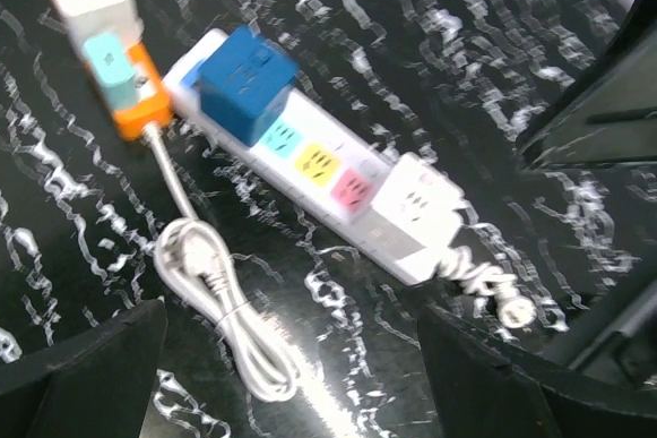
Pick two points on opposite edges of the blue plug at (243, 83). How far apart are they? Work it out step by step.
Physical size: about 7.8 cm
Edges: (214, 121), (274, 46)
Size in pixels = sqrt((274 - 214)^2 + (121 - 46)^2) = 96 px
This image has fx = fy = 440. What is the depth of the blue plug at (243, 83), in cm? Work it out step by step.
Depth = focal length * physical size / size in pixels = 440 * 7.8 / 96 = 35.8 cm
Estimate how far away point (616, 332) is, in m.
0.470
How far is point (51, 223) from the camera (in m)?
0.376
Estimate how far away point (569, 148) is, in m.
0.217
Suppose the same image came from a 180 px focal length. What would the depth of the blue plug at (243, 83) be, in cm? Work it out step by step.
Depth = focal length * physical size / size in pixels = 180 * 7.8 / 96 = 14.6 cm
